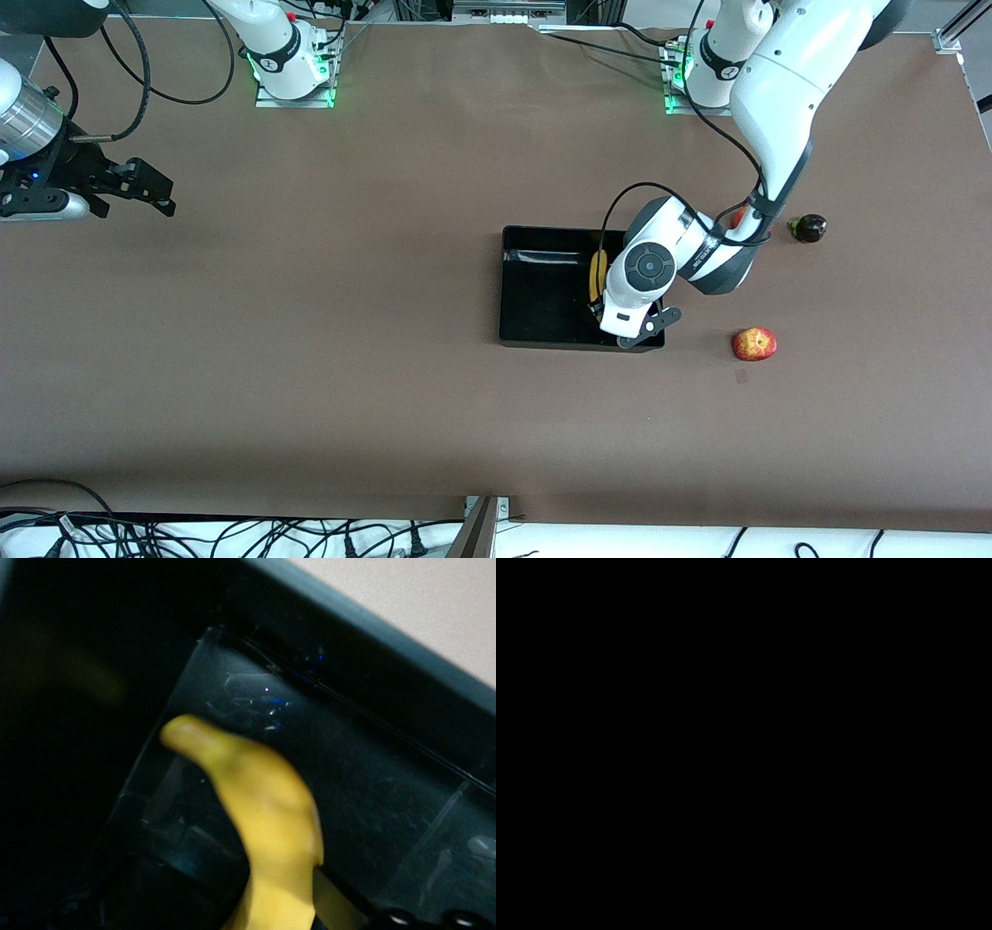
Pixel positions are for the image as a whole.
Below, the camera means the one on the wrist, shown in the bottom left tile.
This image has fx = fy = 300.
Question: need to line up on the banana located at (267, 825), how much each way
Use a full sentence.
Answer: For the TCP to aim directly at the banana located at (267, 825), the required in-plane correction is 18 mm right and 33 mm up.

